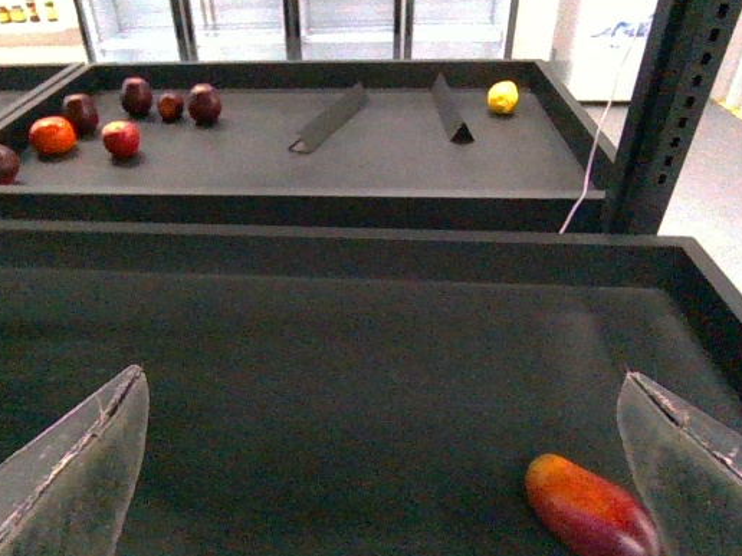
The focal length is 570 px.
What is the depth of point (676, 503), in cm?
8.7
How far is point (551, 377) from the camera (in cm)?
65.6
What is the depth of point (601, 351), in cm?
69.2
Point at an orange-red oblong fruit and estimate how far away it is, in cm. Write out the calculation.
Location: (593, 516)
Edges: (571, 548), (621, 488)
Apparent size = sqrt((621 - 571)^2 + (548 - 488)^2) = 78 px
Physical size ≈ 6.5 cm
Distance = focal length * physical size / apparent size = 570 * 6.5 / 78 = 47.5 cm
